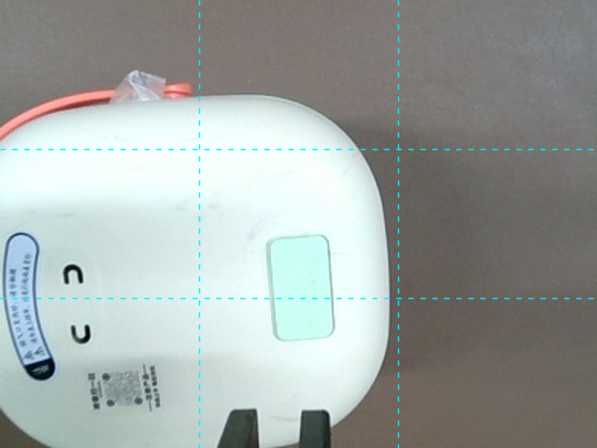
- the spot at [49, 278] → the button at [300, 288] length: 4 inches
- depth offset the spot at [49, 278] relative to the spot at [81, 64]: -7 inches
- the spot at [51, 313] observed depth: 10 inches
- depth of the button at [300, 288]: 10 inches
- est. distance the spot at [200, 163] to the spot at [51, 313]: 3 inches
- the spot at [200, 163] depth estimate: 9 inches
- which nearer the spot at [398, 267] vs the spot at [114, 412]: the spot at [114, 412]
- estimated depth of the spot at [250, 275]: 10 inches
